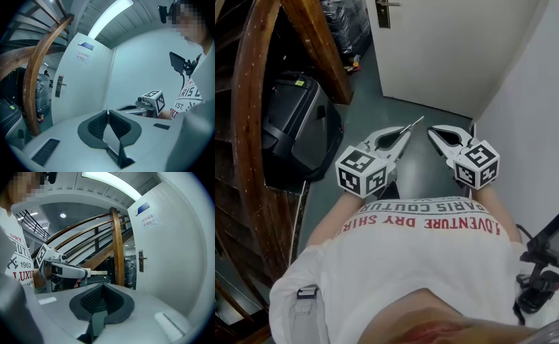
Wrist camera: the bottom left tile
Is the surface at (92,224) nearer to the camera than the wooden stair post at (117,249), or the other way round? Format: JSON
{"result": "wooden stair post at (117,249)"}
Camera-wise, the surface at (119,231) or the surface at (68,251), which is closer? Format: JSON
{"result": "surface at (119,231)"}
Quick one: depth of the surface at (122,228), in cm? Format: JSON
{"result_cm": 343.9}
